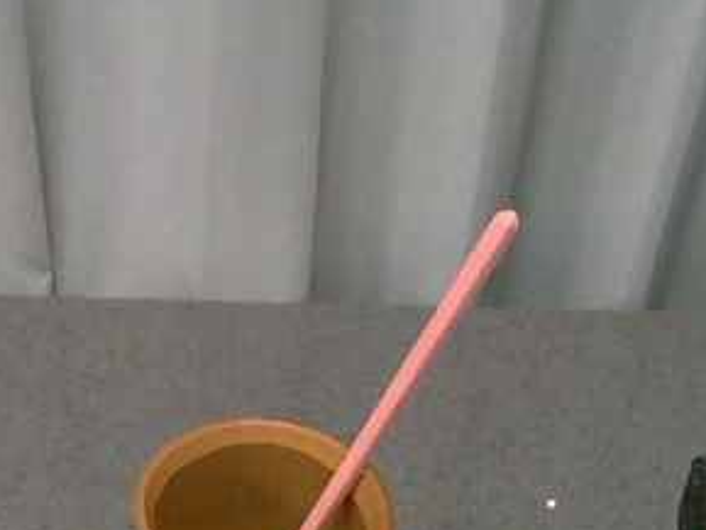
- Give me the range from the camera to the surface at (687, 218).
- 71.5cm
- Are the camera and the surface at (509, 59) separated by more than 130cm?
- no
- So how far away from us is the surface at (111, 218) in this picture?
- 61.6cm
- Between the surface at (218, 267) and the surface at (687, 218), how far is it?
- 32.8cm
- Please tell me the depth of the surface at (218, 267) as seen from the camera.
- 62.4cm
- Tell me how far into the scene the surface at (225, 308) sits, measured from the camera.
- 62.4cm
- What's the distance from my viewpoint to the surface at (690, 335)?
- 65.7cm
